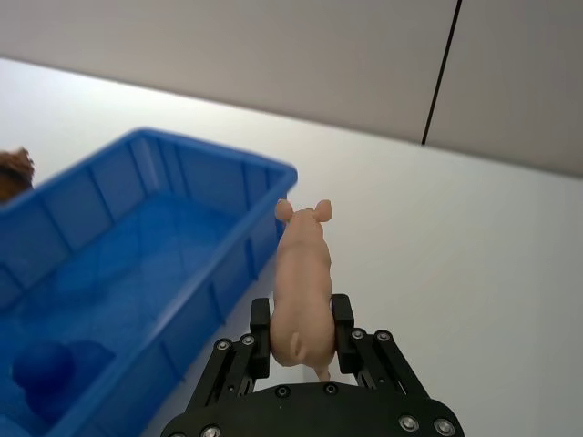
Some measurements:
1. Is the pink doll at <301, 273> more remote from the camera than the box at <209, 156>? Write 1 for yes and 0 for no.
0
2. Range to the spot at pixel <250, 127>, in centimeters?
50.5 cm
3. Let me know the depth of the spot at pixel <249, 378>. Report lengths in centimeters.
13.8 cm
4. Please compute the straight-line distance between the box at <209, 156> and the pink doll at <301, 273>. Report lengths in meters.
0.194 m
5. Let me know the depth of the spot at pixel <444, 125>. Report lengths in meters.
0.443 m
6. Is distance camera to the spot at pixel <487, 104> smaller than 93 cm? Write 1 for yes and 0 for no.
1
